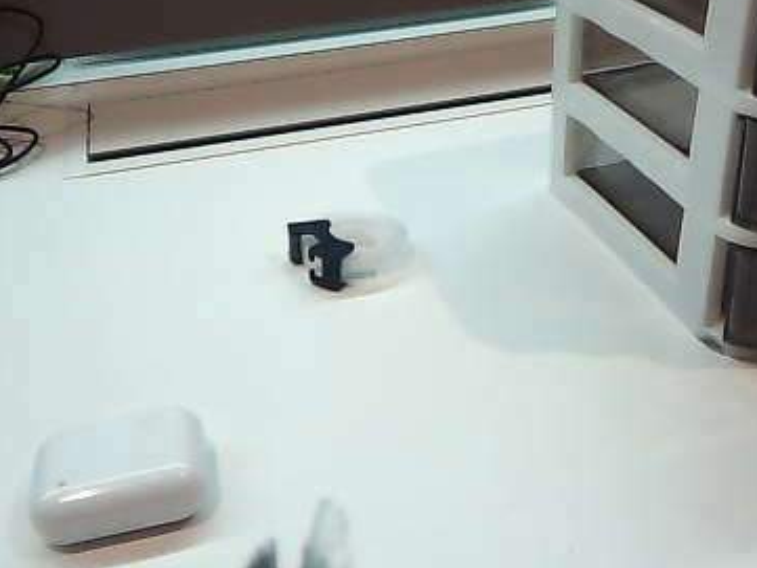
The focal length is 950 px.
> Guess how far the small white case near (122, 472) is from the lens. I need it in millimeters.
304 millimeters
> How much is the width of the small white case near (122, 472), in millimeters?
39 millimeters
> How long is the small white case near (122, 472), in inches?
2.3 inches
